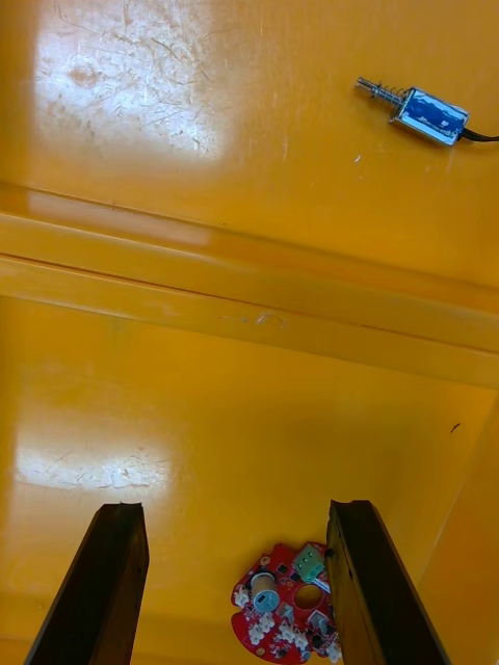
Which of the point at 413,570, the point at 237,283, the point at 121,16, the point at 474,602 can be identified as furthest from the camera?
the point at 413,570

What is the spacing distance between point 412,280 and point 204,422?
13.6 centimetres

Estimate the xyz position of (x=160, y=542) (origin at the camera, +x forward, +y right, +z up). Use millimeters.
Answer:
(261, -51, -142)

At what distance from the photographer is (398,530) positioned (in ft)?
0.860

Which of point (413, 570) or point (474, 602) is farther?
point (413, 570)

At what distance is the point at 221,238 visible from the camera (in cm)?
19.6

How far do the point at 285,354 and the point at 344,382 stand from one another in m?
0.038

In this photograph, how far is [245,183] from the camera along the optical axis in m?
0.201

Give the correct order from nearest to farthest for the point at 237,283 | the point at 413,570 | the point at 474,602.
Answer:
1. the point at 237,283
2. the point at 474,602
3. the point at 413,570

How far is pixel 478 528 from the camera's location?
0.783 ft

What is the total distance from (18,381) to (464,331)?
8.88 inches

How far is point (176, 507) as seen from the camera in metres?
0.254

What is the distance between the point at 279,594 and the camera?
26.1 centimetres

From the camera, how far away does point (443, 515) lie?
26.0 cm

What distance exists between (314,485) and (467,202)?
0.596 feet

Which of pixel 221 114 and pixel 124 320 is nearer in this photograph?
pixel 221 114

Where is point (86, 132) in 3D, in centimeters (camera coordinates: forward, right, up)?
(19.4, -7.3, 9.1)

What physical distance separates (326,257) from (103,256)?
0.112 meters

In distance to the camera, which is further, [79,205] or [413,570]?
[413,570]

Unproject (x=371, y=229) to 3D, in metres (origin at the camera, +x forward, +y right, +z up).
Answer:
(0.208, 0.067, 0.048)

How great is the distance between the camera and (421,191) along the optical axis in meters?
0.203

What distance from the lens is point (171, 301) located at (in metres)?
0.152

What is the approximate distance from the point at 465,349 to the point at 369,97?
125mm
